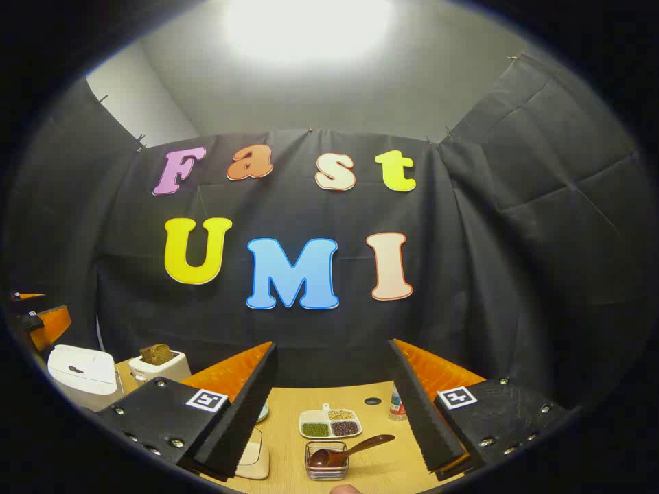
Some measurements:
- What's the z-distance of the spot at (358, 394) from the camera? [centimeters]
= 58.9
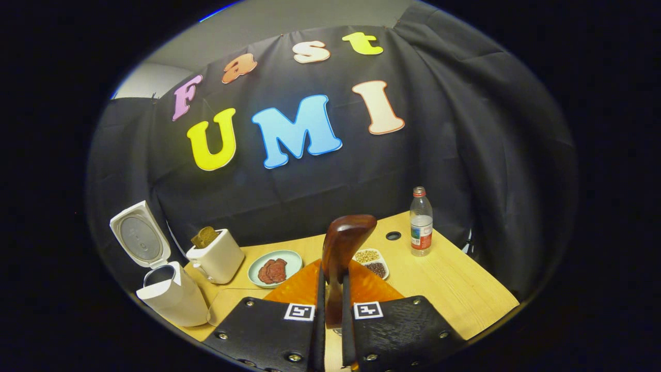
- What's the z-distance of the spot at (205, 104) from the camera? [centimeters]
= 64.4
